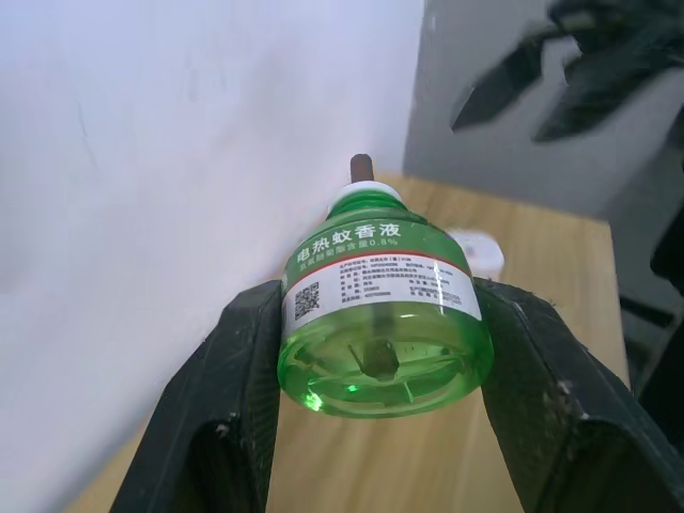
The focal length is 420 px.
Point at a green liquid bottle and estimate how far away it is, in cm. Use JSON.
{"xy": [382, 326], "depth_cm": 7.1}
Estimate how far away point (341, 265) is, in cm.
7.8
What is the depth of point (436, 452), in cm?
26.5
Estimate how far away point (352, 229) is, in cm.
8.3
